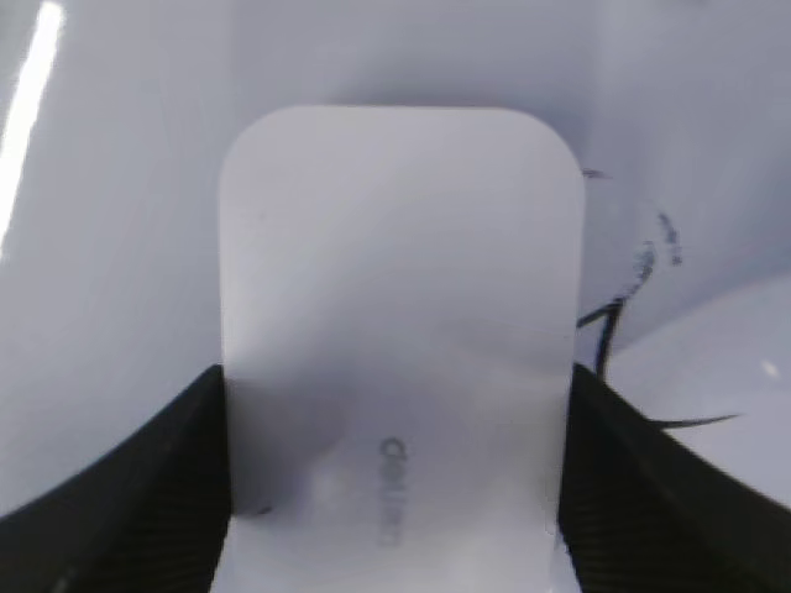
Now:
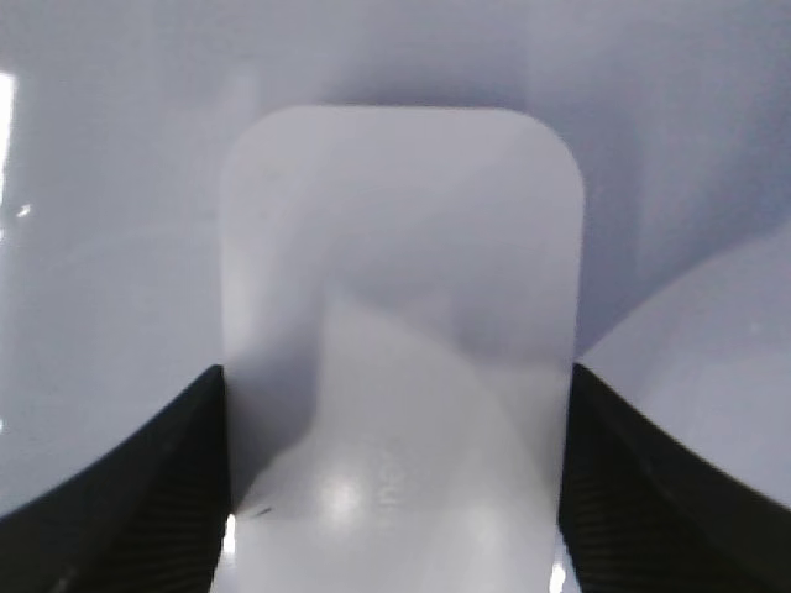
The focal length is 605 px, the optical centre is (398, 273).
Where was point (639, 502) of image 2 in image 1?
on the gripper
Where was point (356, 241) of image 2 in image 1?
out of view
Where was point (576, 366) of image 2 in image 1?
on the gripper
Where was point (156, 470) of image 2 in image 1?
on the gripper
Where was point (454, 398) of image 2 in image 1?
out of view
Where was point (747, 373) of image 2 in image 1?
out of view
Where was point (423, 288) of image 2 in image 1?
out of view
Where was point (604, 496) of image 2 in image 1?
on the gripper
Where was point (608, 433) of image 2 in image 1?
on the gripper
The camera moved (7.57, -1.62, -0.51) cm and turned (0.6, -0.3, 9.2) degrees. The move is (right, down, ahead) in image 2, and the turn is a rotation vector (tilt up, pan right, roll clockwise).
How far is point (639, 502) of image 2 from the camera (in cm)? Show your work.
Same point in image 1: it moves with the camera, so can't triangulate
Depth: about 8.0 cm
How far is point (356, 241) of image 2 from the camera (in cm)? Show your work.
Same point in image 1: out of view, so can't triangulate
Depth: about 10.1 cm
